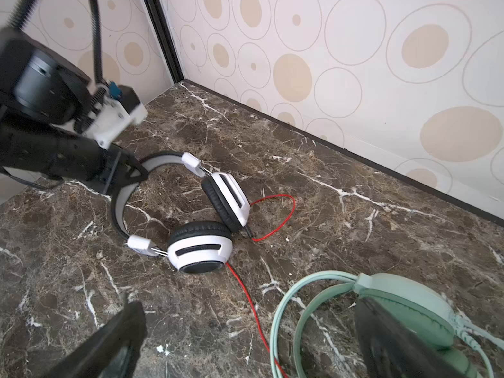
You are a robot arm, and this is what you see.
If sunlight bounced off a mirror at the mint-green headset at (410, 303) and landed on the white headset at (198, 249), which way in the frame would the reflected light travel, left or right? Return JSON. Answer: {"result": "left"}
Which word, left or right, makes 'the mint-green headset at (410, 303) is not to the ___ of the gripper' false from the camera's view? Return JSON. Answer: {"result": "right"}
